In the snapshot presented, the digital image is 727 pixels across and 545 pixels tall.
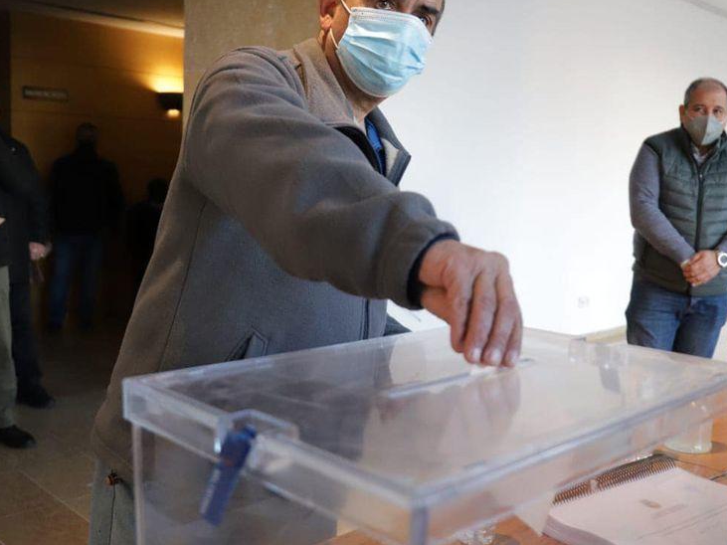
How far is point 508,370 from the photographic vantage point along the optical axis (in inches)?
35.2

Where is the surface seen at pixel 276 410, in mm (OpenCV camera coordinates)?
(-75, 120, 682)

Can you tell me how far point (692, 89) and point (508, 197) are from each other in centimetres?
238

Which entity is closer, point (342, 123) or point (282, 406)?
point (282, 406)

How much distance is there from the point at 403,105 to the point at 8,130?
394 centimetres

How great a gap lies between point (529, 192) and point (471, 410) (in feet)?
16.6

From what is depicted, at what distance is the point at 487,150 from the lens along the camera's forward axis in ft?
16.9

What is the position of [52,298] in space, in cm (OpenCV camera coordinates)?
(-257, 22, 653)

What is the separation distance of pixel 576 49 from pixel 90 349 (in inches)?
167

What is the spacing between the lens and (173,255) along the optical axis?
1.06 meters

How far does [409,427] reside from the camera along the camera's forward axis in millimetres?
661

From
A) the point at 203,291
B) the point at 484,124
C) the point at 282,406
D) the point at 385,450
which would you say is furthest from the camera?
the point at 484,124

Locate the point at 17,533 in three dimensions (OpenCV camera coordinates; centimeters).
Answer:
(-123, 93, 281)

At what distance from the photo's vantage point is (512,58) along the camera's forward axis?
525 cm

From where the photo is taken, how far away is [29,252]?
418 cm

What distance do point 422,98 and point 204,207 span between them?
145 inches

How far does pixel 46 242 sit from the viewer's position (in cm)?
443

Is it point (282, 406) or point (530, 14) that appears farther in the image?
point (530, 14)

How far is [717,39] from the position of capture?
25.6 feet

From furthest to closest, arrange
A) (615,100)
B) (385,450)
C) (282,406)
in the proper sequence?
1. (615,100)
2. (282,406)
3. (385,450)

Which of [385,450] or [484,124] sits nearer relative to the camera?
[385,450]

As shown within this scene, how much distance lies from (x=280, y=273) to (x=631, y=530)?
56 cm

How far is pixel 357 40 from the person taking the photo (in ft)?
4.13
